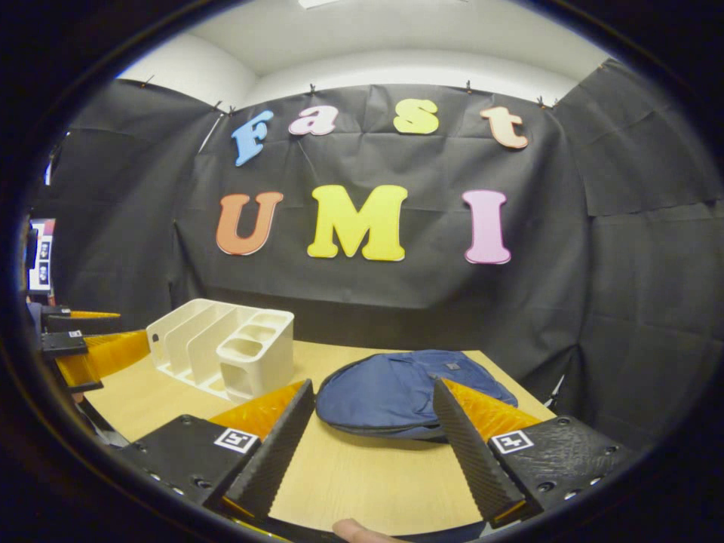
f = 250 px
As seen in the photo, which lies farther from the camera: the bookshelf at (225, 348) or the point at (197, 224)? the point at (197, 224)
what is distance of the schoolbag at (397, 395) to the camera roughly 15.3 inches
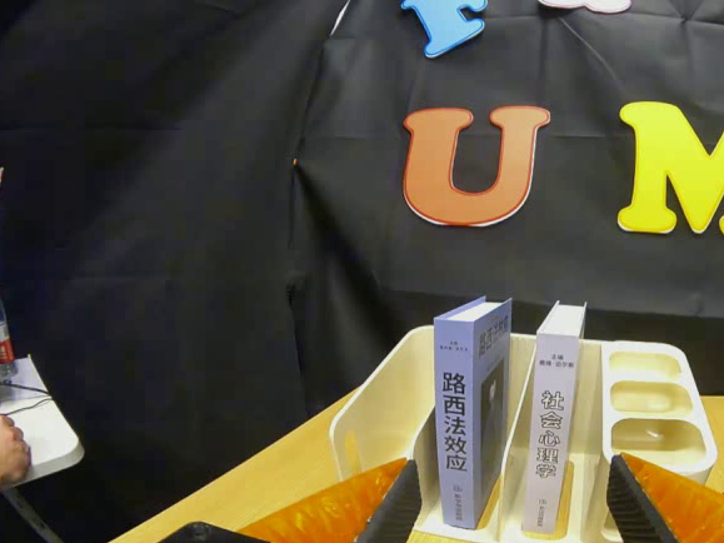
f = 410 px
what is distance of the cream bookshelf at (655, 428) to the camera roughly 9.4 inches
